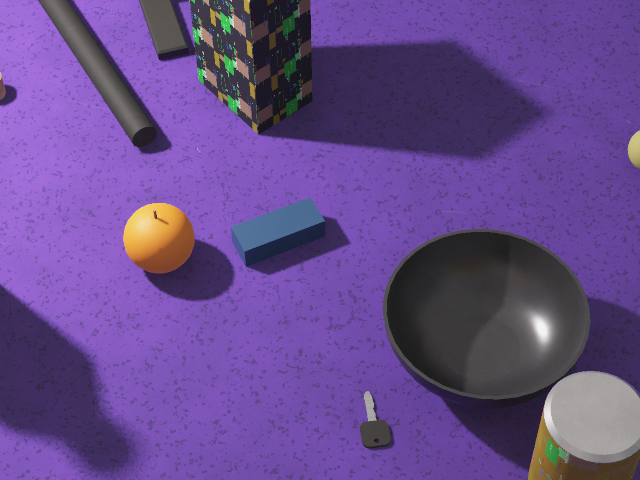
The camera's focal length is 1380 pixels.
**how far is it the block at 278,231 to the bowl at 485,317
a. 31.2 centimetres
b. 19.0 centimetres
c. 11.6 centimetres**
b

**Give me the range from the camera to the bowl at 485,317.
a. 114.0 centimetres
b. 52.8 centimetres**
a

**depth of the key at 373,427
a. 14.0 centimetres
b. 27.6 centimetres
c. 54.6 centimetres
d. 107.9 centimetres**
d

**what depth is the block at 278,231 at
a. 64.1 centimetres
b. 117.4 centimetres**
b

**Along the viewing direction, how far away is pixel 520,246?
a. 198.0 centimetres
b. 112.8 centimetres
c. 36.6 centimetres
d. 64.2 centimetres**
b

**Could you estimate how far pixel 632,374 is from the camera?
a. 167.9 centimetres
b. 48.4 centimetres
c. 73.3 centimetres
d. 110.9 centimetres**
d

